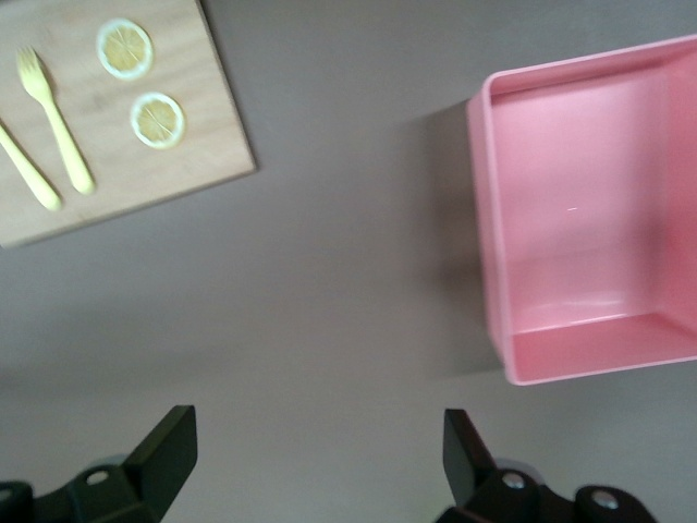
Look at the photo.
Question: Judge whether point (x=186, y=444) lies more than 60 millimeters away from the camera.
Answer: Yes

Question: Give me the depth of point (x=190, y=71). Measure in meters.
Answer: Around 0.461 meters

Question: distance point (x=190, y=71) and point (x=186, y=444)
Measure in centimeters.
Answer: Around 43.6 centimeters

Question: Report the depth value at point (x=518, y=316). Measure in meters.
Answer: Around 0.540 meters

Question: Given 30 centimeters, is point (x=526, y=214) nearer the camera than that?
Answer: No

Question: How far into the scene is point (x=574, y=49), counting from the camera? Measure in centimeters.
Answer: Around 46.3 centimeters

